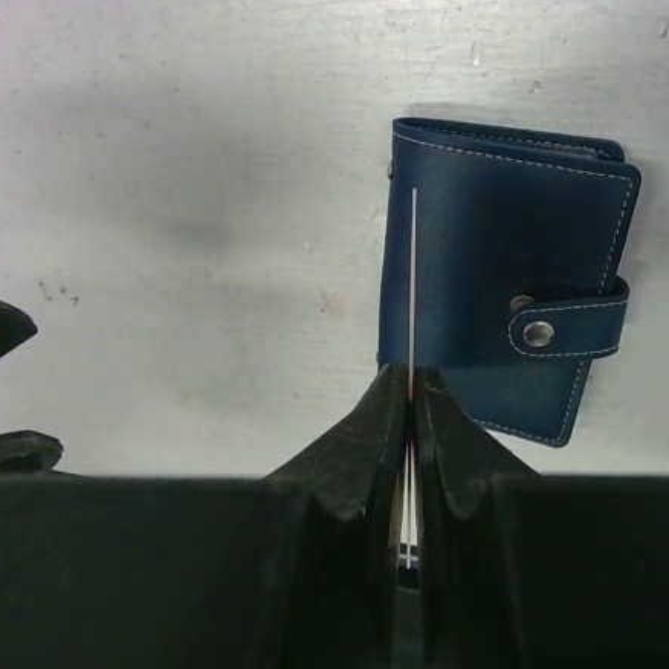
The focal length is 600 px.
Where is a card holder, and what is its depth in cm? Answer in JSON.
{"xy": [524, 211], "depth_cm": 18.4}
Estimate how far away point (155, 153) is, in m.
0.232
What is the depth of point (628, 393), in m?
0.219
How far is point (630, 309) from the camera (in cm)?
20.5
